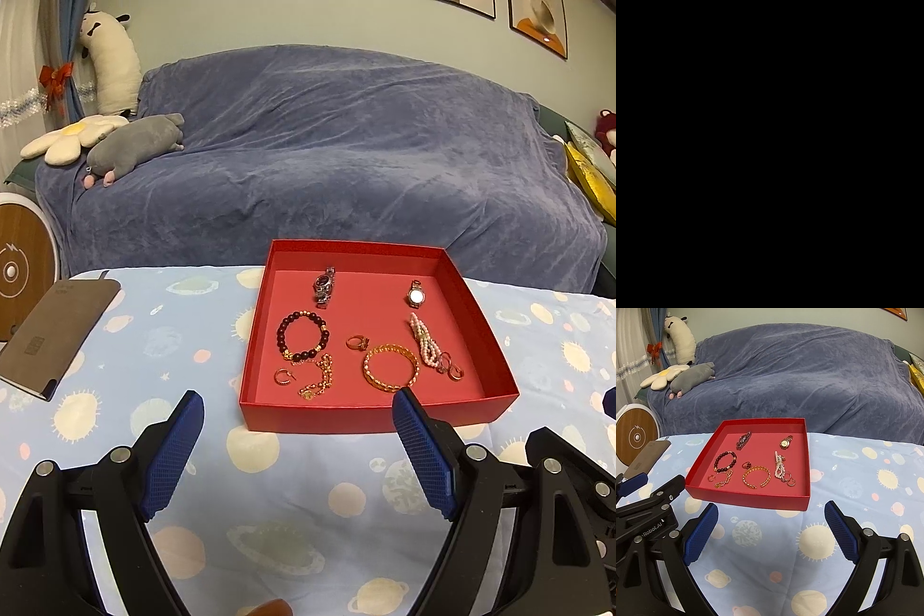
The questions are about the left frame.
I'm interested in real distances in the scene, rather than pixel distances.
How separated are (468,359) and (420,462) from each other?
0.835ft

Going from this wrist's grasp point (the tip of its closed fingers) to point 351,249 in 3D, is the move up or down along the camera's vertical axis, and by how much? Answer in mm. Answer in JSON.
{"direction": "up", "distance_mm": 117}

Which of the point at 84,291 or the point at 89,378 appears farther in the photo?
the point at 84,291

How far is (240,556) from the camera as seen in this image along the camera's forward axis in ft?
0.499

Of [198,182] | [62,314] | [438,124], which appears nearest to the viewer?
[62,314]

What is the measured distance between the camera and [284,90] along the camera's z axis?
939mm

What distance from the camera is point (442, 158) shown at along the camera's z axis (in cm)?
91.2

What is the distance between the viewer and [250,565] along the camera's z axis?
0.147 m

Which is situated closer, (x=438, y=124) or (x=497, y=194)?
(x=497, y=194)

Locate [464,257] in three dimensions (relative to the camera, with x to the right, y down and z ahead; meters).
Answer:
(0.471, -0.155, 0.790)

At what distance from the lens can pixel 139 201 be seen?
0.752 meters

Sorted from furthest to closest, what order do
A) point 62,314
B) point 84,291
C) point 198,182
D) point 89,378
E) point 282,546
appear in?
point 198,182 → point 84,291 → point 62,314 → point 89,378 → point 282,546

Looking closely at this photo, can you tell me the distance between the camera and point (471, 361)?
0.290m

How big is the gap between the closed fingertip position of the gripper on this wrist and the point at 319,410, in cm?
8.2

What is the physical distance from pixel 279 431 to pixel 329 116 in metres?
1.103

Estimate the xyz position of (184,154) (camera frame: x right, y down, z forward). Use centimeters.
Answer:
(-44.9, -56.9, 91.1)

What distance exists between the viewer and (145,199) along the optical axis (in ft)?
2.463

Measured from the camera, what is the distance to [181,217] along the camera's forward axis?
0.775 m

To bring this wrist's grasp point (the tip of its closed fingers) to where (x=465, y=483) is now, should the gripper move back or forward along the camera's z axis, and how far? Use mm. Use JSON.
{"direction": "back", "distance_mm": 67}

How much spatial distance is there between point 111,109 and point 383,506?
1.863 metres

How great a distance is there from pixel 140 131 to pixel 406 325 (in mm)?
1103

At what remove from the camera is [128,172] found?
808 millimetres

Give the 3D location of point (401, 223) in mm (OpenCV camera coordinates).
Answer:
(258, -234, 764)

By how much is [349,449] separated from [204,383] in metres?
0.151

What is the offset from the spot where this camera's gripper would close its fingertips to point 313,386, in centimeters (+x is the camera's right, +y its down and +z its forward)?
(0.9, 3.3, 13.9)

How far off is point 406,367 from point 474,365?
8.3cm
